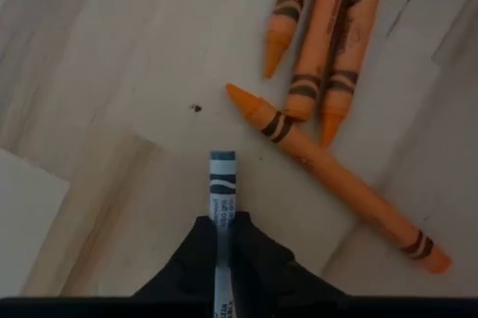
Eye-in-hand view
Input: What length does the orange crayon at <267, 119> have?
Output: 3.5 inches
